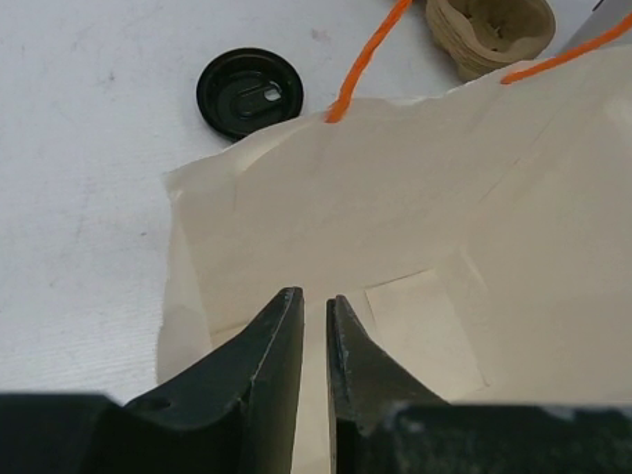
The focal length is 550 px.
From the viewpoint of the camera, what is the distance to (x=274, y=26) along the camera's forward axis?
518 millimetres

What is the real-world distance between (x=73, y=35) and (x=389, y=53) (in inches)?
11.33

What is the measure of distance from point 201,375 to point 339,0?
523 millimetres

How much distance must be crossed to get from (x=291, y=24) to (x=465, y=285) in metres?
0.299

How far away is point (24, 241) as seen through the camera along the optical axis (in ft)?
1.356

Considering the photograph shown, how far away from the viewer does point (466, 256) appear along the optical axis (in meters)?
0.406

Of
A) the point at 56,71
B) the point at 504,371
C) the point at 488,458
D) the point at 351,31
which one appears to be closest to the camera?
the point at 488,458

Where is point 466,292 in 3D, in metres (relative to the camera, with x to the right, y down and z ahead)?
(0.114, 0.042, 0.408)

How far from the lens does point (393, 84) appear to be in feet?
1.699

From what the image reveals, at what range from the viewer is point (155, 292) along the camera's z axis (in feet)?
1.366

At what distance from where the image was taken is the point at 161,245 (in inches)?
16.90

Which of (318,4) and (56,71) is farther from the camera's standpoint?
(318,4)

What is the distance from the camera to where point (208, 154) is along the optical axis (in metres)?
0.462

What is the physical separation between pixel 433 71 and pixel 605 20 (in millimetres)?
155

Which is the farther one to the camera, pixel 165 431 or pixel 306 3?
pixel 306 3

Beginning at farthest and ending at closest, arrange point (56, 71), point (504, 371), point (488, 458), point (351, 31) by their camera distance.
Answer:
1. point (351, 31)
2. point (56, 71)
3. point (504, 371)
4. point (488, 458)

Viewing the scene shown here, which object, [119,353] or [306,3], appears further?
[306,3]

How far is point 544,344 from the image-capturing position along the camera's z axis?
1.185ft

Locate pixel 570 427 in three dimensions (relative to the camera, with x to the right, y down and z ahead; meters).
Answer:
(0.015, 0.011, 0.032)

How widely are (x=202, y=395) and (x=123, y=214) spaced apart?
0.382 metres

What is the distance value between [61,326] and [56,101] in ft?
0.624

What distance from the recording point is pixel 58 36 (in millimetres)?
477

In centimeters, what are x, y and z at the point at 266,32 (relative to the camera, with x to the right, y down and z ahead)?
(-4.7, -19.3, 51.4)
